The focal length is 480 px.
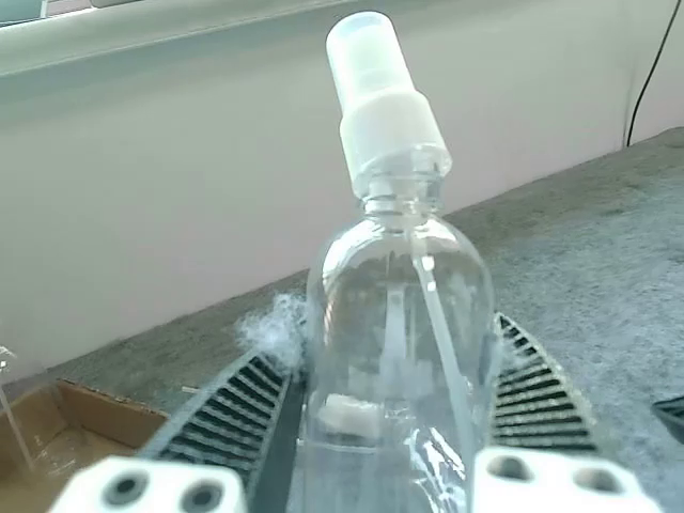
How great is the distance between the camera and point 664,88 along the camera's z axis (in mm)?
627

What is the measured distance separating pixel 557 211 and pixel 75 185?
1.499ft

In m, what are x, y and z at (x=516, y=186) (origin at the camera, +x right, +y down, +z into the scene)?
(0.212, -0.083, 0.585)

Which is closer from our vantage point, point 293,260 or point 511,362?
point 511,362

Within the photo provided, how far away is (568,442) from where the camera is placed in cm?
8.3

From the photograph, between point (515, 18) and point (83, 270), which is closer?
point (83, 270)

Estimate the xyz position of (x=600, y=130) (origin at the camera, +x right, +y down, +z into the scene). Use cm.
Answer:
(32.5, -15.6, 60.8)

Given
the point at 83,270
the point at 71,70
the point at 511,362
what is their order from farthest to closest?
the point at 83,270 → the point at 71,70 → the point at 511,362

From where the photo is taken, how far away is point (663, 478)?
22.6 cm

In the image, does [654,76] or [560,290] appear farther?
[654,76]

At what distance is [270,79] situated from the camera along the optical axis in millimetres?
432

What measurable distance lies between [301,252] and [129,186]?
0.17 metres

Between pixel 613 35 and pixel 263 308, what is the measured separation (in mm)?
509

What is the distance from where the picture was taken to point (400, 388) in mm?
104

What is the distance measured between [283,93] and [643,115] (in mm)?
486

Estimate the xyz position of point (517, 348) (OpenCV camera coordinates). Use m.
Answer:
(0.038, 0.020, 0.105)

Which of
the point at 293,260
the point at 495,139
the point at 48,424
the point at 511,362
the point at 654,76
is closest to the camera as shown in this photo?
the point at 511,362

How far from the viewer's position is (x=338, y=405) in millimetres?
110

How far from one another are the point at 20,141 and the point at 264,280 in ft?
0.78

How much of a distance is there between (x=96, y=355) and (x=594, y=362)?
1.331 ft

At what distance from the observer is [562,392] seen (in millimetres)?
92

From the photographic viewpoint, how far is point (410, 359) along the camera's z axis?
0.10 meters

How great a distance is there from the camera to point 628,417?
261mm
